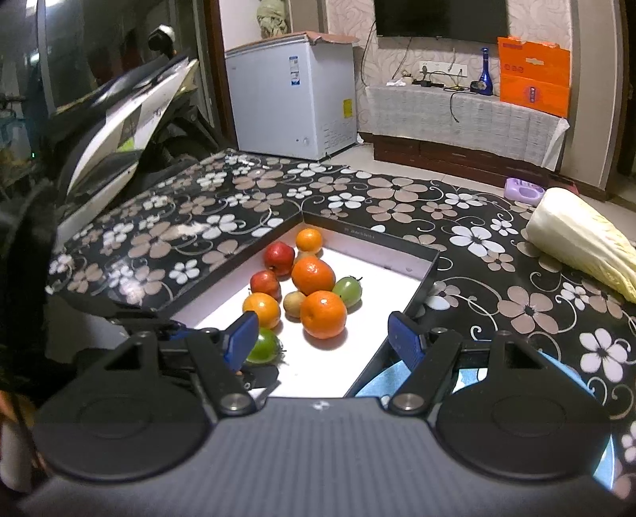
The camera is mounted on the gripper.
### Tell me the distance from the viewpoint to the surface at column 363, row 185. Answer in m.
0.506 m

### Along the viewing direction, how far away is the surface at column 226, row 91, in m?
2.000 m

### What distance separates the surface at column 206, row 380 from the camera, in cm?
6.0 cm

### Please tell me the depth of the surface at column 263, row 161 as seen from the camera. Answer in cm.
65.7 cm

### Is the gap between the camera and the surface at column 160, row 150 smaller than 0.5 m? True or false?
False

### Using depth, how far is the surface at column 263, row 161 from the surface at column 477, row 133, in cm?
132.0 cm

